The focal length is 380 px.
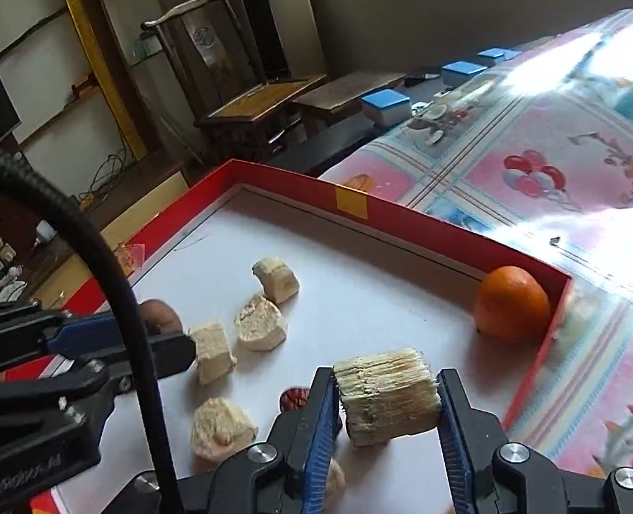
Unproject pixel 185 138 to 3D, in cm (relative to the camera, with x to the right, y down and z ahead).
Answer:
(-67.5, -59.8, 179.6)

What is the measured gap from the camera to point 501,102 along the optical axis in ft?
0.873

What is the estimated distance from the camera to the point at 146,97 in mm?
1641

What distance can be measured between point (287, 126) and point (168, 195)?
0.624m

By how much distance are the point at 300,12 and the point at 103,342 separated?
6.147 feet

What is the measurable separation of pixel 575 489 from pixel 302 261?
19.6 centimetres

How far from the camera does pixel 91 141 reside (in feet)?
5.472

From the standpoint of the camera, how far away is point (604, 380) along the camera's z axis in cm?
13.2

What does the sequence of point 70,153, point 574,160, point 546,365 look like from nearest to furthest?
point 546,365, point 574,160, point 70,153

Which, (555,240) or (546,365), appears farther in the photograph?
(555,240)

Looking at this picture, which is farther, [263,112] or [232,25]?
[232,25]

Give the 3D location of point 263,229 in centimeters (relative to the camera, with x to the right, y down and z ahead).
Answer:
(-3.7, -2.0, 26.9)

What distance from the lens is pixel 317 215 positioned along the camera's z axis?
0.263m

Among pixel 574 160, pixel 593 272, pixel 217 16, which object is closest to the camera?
pixel 593 272

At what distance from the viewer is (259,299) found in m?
0.198

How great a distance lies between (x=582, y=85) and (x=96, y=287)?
42.1 cm

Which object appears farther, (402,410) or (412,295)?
(412,295)

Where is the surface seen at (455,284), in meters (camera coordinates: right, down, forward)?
(0.073, 0.014, 0.193)

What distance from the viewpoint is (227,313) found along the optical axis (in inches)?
8.71

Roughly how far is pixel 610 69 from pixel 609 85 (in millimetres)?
31

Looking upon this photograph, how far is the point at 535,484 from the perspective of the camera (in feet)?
0.185

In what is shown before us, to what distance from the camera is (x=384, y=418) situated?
103 millimetres

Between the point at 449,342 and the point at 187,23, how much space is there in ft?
5.438
